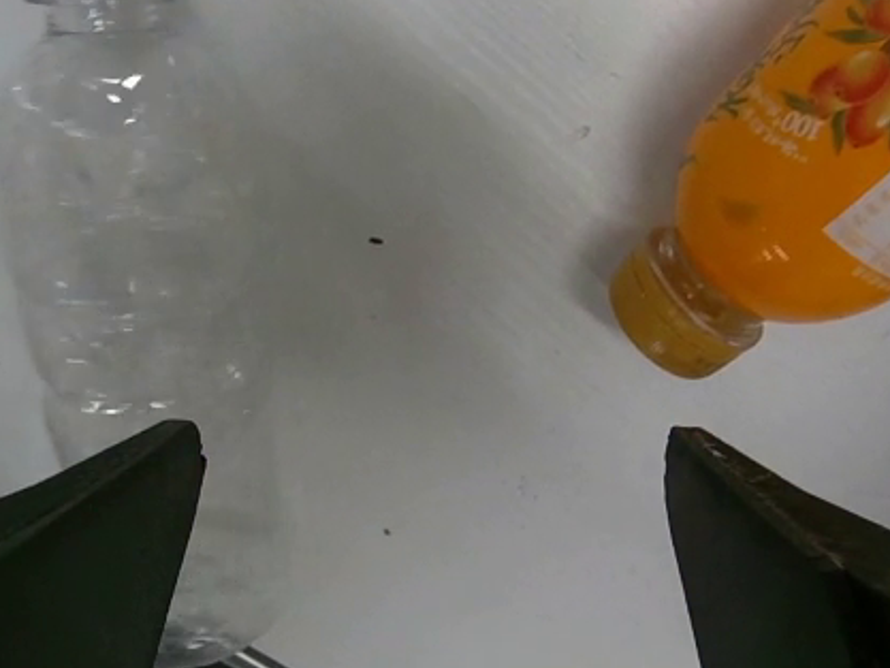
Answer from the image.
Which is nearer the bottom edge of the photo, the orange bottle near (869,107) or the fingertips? the fingertips
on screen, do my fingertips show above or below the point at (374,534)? above
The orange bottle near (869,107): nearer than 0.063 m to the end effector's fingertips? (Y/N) N
